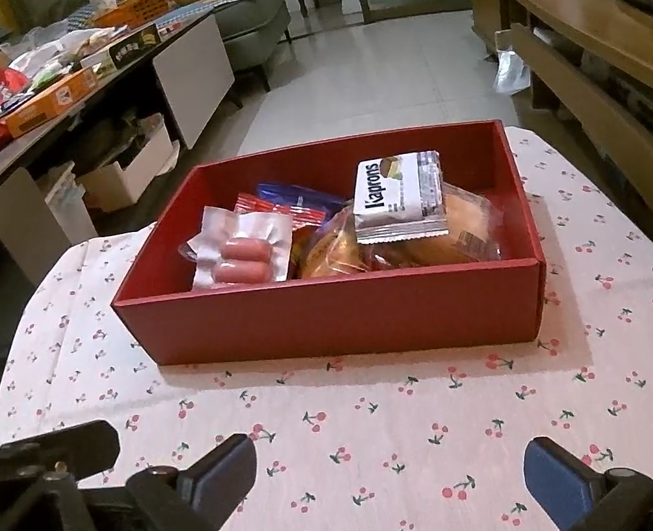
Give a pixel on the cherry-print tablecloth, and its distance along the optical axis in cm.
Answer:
(644, 346), 25.7 cm

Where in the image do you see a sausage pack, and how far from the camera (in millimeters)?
(245, 259), 338 millimeters

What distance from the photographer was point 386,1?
2459 millimetres

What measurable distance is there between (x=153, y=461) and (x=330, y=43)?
2.278 meters

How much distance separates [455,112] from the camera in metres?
1.237

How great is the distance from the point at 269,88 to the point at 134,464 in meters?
1.687

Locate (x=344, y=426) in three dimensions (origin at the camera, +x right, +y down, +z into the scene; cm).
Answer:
(1.0, 9.5, 27.6)

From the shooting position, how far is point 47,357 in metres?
0.403

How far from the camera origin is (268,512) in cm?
24.4

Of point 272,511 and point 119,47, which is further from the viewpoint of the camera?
point 119,47

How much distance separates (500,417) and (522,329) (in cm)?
5.8

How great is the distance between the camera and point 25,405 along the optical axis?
365 mm

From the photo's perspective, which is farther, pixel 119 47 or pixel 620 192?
pixel 119 47

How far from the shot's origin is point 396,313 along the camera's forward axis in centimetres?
28.4

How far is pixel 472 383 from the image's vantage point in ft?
0.900

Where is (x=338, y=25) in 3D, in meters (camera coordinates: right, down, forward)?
(0.032, -1.360, 2.493)

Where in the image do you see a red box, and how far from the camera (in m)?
[332,315], 0.292 m

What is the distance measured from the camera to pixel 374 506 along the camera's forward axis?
23.2cm

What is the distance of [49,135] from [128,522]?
0.767m

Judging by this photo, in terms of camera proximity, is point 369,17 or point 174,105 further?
point 369,17

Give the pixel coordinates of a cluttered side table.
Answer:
[27, 92]
